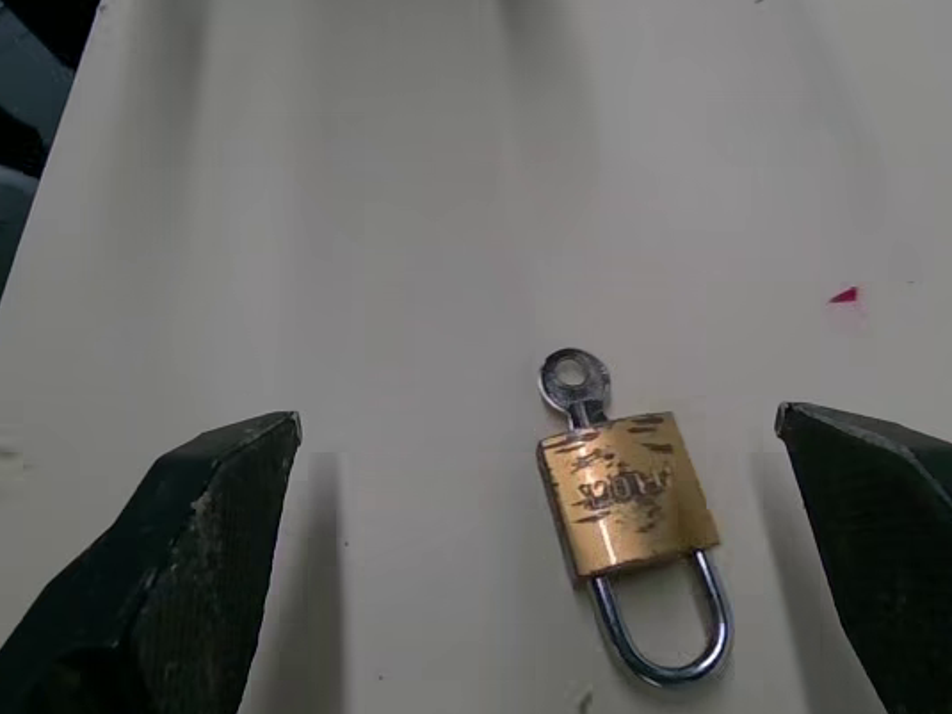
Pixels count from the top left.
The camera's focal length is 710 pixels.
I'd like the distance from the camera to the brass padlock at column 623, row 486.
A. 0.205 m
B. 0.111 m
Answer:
B
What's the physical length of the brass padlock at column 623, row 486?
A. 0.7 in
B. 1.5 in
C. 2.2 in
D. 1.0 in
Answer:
C
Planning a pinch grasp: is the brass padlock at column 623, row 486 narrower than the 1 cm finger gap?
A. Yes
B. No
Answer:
B
